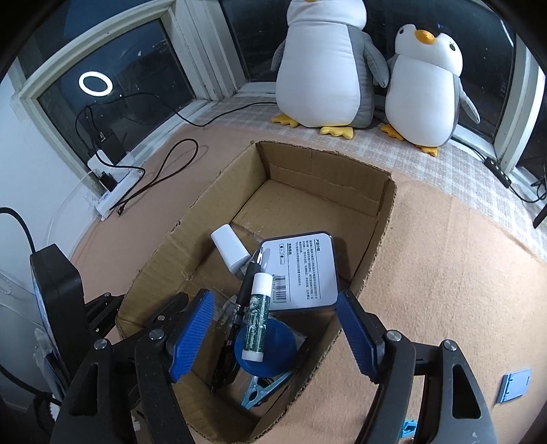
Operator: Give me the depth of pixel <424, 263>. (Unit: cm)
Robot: 18.0 centimeters
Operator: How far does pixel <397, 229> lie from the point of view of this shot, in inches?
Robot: 8.2 inches
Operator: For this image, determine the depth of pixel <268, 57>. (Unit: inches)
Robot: 15.2 inches
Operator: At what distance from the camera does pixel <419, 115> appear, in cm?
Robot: 21.2 centimeters
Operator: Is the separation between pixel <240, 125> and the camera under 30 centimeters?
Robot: no
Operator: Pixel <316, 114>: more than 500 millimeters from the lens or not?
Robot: no
